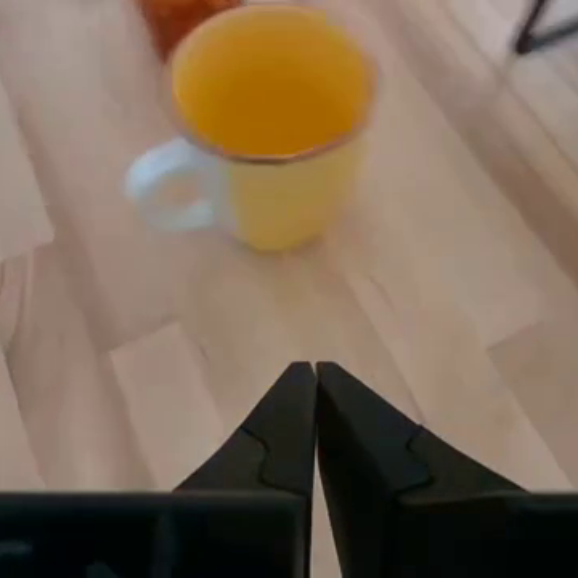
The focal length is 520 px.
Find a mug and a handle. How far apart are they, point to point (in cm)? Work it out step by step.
Mug: at (272, 71), depth ≈ 24.5 cm
Handle: at (172, 159), depth ≈ 22.1 cm
Offset across the image ≈ 6.4 cm
Depth offset = 24.5 − 22.1 = 2.4 cm
Straight-line distance = √(offset across the image² + depth offset²) = √(6.4² + 2.4²) = 6.8 cm
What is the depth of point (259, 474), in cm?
6.2
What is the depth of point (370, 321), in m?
0.279
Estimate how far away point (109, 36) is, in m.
0.364
